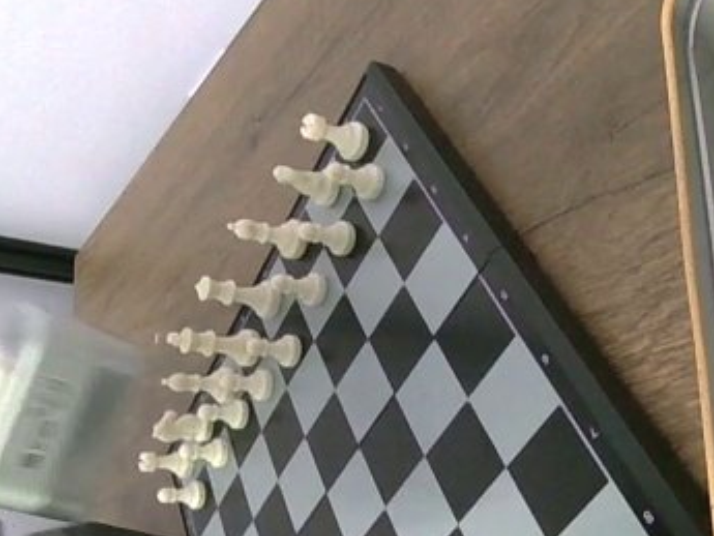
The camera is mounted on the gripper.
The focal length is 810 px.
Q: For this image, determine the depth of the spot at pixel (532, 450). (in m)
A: About 0.254 metres
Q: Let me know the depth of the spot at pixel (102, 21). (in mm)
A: About 602 millimetres
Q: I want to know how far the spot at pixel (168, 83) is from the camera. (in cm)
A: About 66.3 centimetres
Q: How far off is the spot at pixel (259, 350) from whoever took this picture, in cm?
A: About 42.0 centimetres
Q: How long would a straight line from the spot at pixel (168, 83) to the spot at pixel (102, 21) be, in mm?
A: About 74 millimetres
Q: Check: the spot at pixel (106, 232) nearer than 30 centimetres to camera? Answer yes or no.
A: No
